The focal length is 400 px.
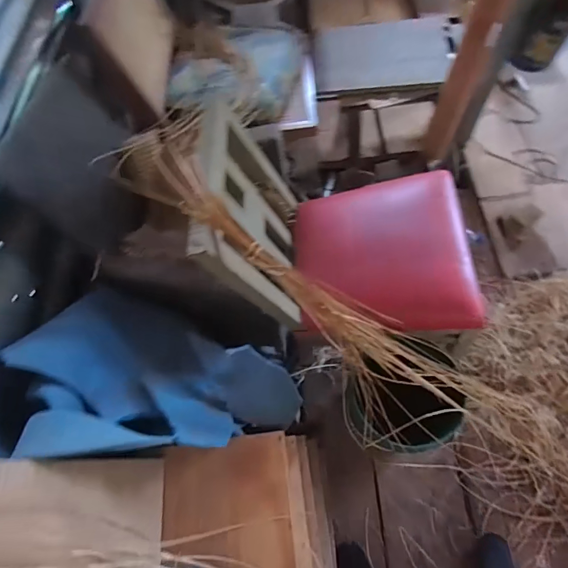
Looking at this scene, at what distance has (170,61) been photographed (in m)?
1.278

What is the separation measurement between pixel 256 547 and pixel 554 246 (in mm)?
1450

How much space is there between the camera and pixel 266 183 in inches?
40.44

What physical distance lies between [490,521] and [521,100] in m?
1.666

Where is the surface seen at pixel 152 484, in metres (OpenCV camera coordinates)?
(-0.304, 0.465, 0.937)

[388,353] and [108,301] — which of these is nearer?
[388,353]

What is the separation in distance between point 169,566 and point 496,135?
6.055 feet

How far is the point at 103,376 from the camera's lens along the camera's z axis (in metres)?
0.903

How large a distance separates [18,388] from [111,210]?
0.458 meters

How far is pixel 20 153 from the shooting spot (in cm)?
86.5

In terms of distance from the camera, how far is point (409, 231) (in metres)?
1.142

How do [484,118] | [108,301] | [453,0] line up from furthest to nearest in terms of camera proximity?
1. [453,0]
2. [484,118]
3. [108,301]

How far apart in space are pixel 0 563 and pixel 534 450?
1.297 meters

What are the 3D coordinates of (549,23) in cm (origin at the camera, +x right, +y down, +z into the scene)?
(73.3, -71.8, 111.4)

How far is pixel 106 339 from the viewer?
0.968m

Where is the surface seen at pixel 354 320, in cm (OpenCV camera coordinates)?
(15.3, 7.9, 87.8)

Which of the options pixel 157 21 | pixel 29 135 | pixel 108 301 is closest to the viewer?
pixel 29 135

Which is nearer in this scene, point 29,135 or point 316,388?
point 29,135

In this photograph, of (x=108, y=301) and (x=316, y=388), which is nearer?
(x=108, y=301)

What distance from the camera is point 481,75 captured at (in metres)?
1.235

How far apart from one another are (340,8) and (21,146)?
1.739 meters

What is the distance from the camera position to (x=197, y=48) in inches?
52.67

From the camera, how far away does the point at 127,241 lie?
110.5 centimetres
